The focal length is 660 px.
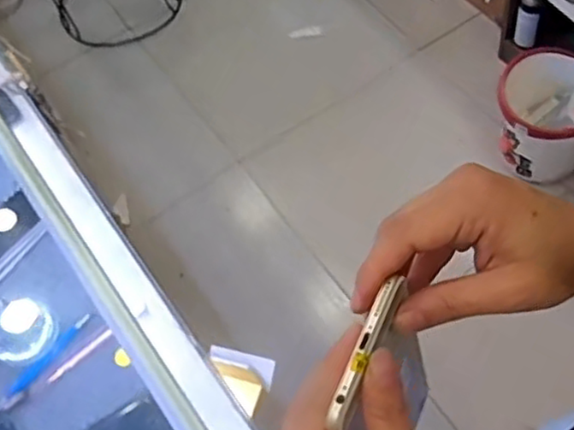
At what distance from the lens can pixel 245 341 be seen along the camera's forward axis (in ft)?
4.808

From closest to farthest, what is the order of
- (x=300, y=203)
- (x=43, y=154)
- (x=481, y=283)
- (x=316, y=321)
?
1. (x=481, y=283)
2. (x=43, y=154)
3. (x=316, y=321)
4. (x=300, y=203)

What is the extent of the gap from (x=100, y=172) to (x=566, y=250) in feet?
4.854

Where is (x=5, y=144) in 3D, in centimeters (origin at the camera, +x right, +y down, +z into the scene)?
(-24.9, -6.3, 67.3)

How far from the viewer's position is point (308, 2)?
1.893 meters

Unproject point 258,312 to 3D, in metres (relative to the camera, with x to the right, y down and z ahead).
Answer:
(-0.056, 0.218, 1.511)

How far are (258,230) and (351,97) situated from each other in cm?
43.6

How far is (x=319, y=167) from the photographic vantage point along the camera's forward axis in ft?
5.562

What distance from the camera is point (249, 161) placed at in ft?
5.598

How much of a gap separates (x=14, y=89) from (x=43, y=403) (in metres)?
0.464

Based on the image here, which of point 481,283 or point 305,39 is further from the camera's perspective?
point 305,39

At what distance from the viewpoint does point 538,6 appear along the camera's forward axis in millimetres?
1481

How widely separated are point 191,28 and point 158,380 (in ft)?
4.914

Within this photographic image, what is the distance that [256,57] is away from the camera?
1841mm

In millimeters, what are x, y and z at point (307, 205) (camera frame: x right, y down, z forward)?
(57, -22, 1657)

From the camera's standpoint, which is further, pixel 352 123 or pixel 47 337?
pixel 352 123

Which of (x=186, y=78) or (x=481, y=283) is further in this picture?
(x=186, y=78)

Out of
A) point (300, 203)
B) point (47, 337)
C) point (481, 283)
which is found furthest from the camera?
point (300, 203)

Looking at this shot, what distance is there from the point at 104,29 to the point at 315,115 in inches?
25.39

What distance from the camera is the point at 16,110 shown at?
101.5cm

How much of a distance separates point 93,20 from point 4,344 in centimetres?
134.7

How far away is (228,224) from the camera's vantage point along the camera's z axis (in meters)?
1.633

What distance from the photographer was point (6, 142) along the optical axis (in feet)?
2.205
